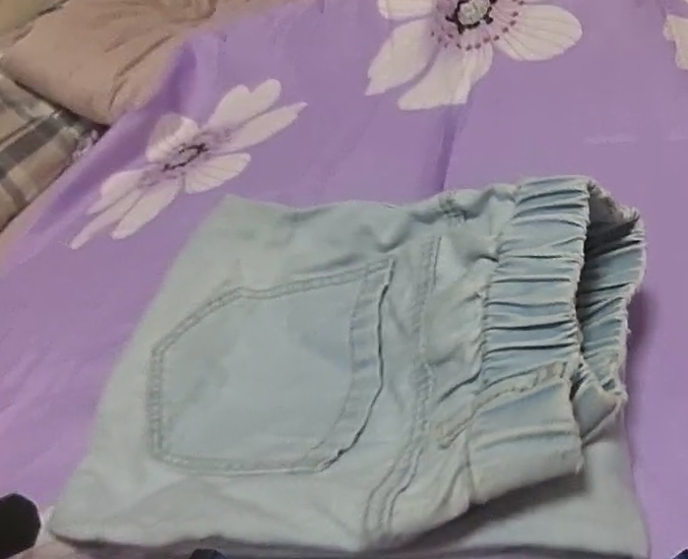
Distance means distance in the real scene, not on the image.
[request] Please give distance of the spot at [395, 491] from the spot at [336, 434].
[reply] 38 millimetres
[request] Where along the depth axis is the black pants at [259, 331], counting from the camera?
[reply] No black pants visible
[request] Need depth of the spot at [487, 206] from the camera.
[reply] 214 millimetres
